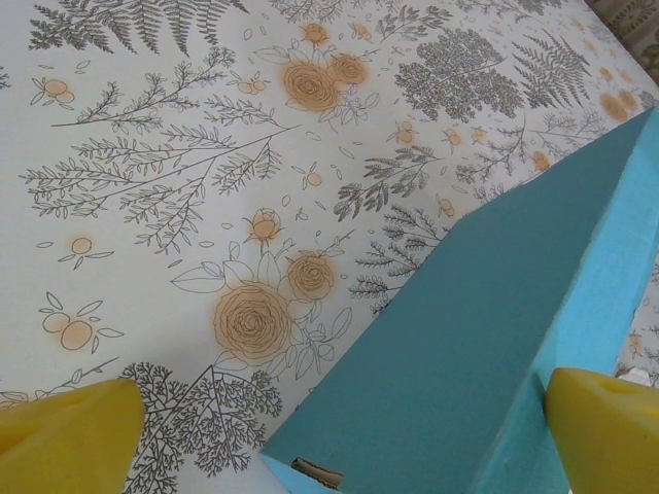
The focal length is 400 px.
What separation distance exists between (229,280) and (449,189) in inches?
6.88

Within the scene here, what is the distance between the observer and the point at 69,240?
0.188 m

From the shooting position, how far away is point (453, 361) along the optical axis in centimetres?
12.3

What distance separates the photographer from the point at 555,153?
0.365 metres

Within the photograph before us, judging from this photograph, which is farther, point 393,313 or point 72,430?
point 393,313

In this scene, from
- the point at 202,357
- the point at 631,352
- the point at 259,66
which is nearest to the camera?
the point at 202,357

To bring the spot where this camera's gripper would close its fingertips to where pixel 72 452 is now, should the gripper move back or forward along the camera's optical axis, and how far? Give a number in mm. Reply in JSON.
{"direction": "back", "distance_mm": 22}

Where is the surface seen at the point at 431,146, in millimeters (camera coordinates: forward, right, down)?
(307, 76, -77)

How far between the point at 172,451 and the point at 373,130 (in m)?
0.232

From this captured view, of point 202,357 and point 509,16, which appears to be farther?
point 509,16

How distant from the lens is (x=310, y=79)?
287 mm

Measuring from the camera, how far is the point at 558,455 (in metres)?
0.093

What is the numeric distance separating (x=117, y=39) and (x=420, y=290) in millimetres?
232

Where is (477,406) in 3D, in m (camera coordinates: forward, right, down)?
(0.099, 0.036, 0.039)

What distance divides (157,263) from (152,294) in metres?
0.016

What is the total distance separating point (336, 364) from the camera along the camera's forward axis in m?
0.209

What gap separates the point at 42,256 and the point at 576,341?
8.35 inches

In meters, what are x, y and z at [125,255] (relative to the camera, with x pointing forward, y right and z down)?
(0.195, -0.101, 0.004)

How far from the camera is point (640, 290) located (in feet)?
0.403

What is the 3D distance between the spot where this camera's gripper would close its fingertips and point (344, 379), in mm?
88

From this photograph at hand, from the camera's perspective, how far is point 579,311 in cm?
10.9

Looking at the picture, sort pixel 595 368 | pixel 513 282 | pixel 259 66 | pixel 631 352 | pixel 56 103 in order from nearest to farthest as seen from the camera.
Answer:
pixel 595 368 → pixel 513 282 → pixel 56 103 → pixel 259 66 → pixel 631 352

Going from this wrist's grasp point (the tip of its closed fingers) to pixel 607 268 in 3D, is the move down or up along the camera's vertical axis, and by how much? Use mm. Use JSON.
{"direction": "up", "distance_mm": 28}

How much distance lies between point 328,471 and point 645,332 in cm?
31.2

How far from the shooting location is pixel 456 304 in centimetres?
15.7

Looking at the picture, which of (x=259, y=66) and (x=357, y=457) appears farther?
(x=259, y=66)

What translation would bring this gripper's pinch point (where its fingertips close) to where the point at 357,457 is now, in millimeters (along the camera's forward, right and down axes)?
(26, 6, 29)
